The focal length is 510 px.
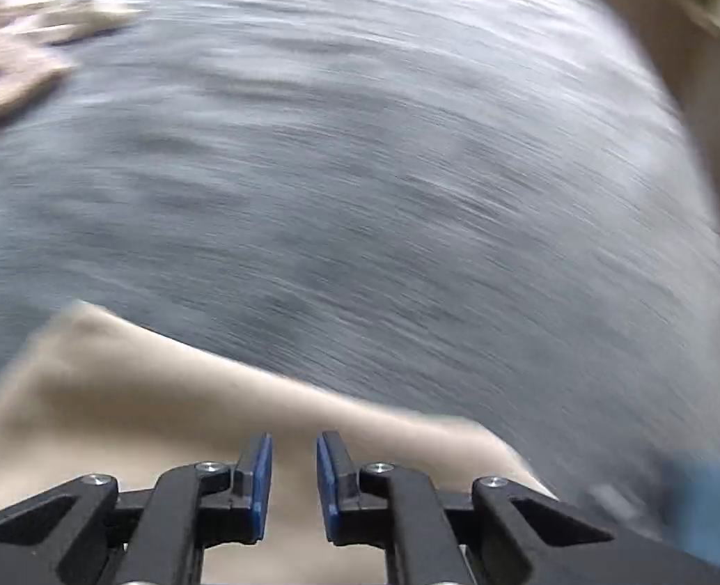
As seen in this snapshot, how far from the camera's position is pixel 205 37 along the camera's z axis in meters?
0.510

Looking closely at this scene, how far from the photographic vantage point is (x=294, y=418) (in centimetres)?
20.9

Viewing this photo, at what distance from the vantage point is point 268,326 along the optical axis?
0.982ft

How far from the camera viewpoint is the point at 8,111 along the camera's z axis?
0.399 metres

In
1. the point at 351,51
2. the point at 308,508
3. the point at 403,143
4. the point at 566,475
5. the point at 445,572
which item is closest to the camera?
the point at 445,572

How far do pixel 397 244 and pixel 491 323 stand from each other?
0.084 meters

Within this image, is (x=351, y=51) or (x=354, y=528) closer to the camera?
(x=354, y=528)

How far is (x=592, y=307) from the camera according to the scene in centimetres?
36.4

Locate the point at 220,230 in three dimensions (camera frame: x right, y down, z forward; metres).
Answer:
(-0.091, -0.041, 0.333)

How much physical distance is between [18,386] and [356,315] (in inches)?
7.73

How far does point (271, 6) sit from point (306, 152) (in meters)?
0.326

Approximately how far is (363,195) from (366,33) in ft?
0.957

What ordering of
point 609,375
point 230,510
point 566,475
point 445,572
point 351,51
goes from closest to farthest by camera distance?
point 445,572 < point 230,510 < point 566,475 < point 609,375 < point 351,51

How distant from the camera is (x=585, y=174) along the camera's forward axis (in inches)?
18.23

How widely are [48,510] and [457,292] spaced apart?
30.2 centimetres

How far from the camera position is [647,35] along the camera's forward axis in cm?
145.4

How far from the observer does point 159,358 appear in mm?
216

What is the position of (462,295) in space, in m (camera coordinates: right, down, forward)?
(0.068, 0.002, 0.344)

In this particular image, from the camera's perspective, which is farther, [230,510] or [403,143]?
[403,143]

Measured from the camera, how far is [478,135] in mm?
451

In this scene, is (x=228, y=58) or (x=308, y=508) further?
(x=228, y=58)

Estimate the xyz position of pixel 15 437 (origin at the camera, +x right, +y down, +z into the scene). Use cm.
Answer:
(-14.7, 6.2, 18.3)

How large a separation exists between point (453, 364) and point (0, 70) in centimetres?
52.9
